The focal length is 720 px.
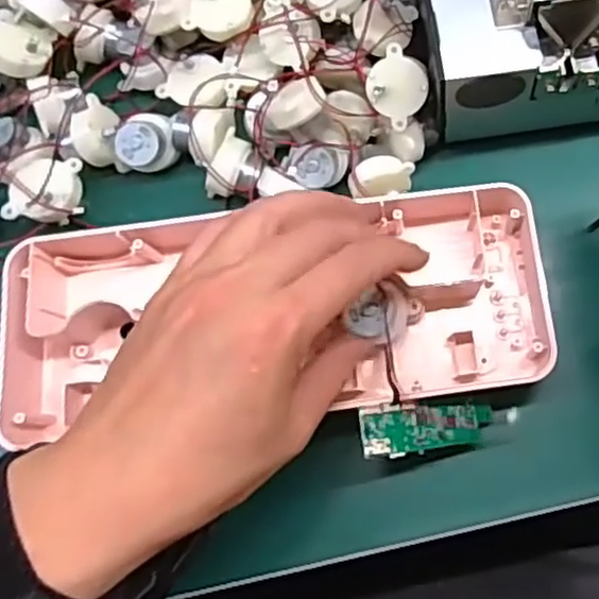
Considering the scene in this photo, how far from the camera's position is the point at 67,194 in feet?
1.34

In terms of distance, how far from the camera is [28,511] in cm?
27.8

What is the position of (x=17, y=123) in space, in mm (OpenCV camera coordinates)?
(-146, -98, 414)

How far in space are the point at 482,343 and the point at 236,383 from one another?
0.15 metres

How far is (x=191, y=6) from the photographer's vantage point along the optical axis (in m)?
0.39

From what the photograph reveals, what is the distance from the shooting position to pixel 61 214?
0.41m

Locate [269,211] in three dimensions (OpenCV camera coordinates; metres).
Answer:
(-0.011, -0.039, 0.315)

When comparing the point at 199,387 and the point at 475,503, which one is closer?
the point at 199,387

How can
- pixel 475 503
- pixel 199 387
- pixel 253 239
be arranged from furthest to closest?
pixel 475 503, pixel 253 239, pixel 199 387

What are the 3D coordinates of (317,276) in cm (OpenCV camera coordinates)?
(0.8, -1.0, 28.6)

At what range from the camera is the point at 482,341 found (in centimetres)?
37.0

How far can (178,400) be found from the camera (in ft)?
0.89

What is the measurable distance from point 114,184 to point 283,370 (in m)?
0.20

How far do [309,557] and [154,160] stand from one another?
0.708 feet

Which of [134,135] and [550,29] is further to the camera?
[134,135]

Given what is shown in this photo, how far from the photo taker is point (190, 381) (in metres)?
0.27

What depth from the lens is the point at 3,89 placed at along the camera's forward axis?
16.80 inches

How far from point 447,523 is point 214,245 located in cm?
18.2

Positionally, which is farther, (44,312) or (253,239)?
(44,312)

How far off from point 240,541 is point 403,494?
78mm

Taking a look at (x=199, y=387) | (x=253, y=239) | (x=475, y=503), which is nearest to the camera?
(x=199, y=387)

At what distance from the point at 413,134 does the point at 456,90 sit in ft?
0.14

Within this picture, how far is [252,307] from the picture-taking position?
0.912ft
